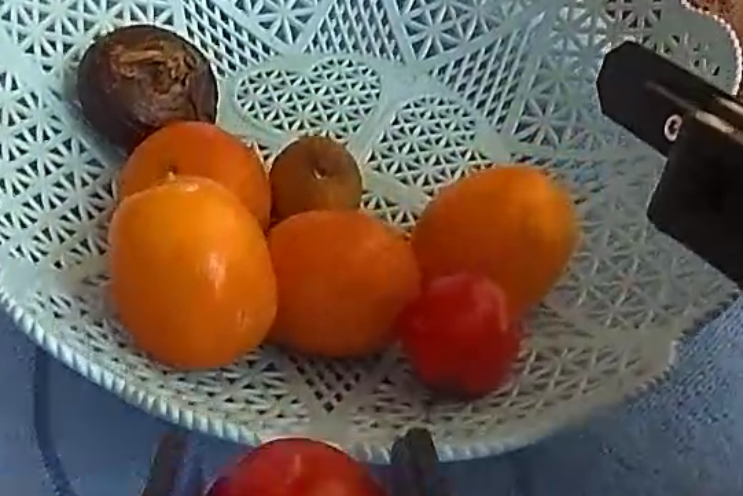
Relative to the small red tomato at (x=459, y=334), is the dark brown fruit at (x=147, y=87) on the left or the right in the image? left
To get the small red tomato at (x=459, y=334) onto the dark brown fruit at (x=147, y=87), is the required image direction down or up? up
Is the small red tomato at (x=459, y=334) wider than 0.013 meters across? Yes.
